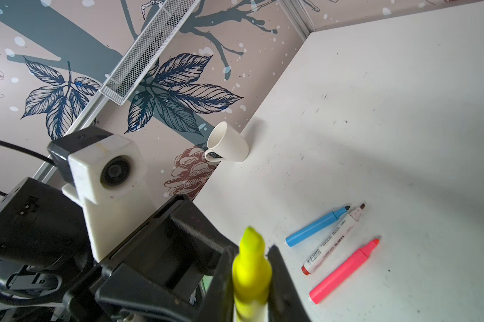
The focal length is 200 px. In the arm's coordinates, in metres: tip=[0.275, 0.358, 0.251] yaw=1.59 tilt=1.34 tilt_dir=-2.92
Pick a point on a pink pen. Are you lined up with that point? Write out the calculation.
Pink pen: at (344, 271)
Going straight down, the gripper lands at: (389, 320)
Error right in the image ≈ -0.030 m
Error up in the image ≈ 0.049 m
Image right, in the arm's axes = (cos(yaw), sin(yaw)) = (cos(1.59), sin(1.59)) = (-0.019, 1.000)
Image up, in the arm's axes = (-sin(yaw), cos(yaw)) = (-1.000, -0.019)
Move = error right · image right + error up · image up = -0.030 · (-0.019, 1.000) + 0.049 · (-1.000, -0.019) = (-0.048, -0.031) m
New position = tip + move = (0.275, 0.358) + (-0.048, -0.031) = (0.227, 0.327) m
Distance to move = √((-0.048)² + (-0.031)²) = 0.057 m
Lined up (within 0.02 m)? 0.057 ≥ 0.02, so no
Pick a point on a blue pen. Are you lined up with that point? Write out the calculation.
Blue pen: at (317, 225)
Going straight down, the gripper lands at: (389, 320)
Error right in the image ≈ -0.052 m
Error up in the image ≈ 0.114 m
Image right, in the arm's axes = (cos(yaw), sin(yaw)) = (cos(1.59), sin(1.59)) = (-0.019, 1.000)
Image up, in the arm's axes = (-sin(yaw), cos(yaw)) = (-1.000, -0.019)
Move = error right · image right + error up · image up = -0.052 · (-0.019, 1.000) + 0.114 · (-1.000, -0.019) = (-0.113, -0.054) m
New position = tip + move = (0.275, 0.358) + (-0.113, -0.054) = (0.162, 0.304) m
Distance to move = √((-0.113)² + (-0.054)²) = 0.125 m
Lined up (within 0.02 m)? 0.125 ≥ 0.02, so no
